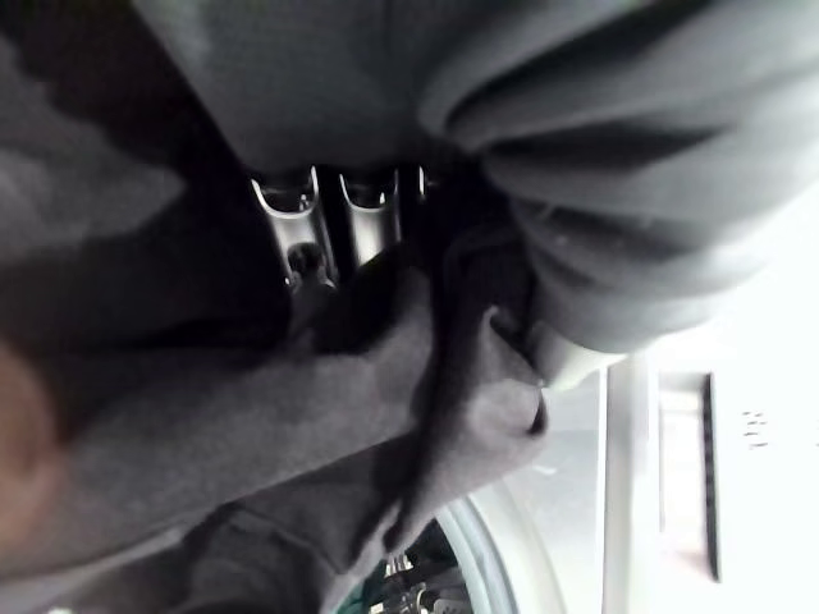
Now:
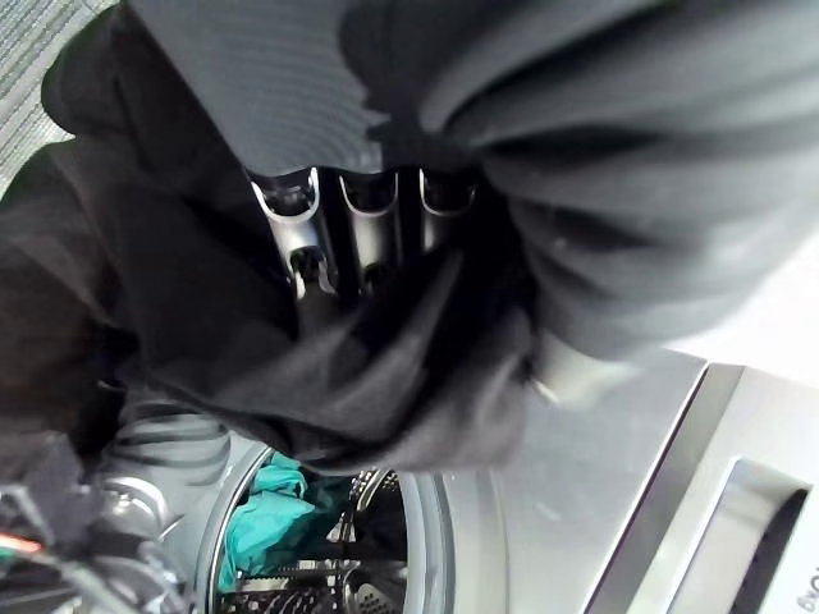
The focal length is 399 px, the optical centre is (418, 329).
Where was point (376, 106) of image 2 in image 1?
on the gripper
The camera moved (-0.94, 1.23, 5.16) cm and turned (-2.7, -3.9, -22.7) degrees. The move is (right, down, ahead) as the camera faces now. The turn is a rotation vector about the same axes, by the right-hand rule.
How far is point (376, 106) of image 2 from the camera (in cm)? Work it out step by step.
In image 1: it moves with the camera, so can't triangulate
Estimated depth ≈ 6.9 cm
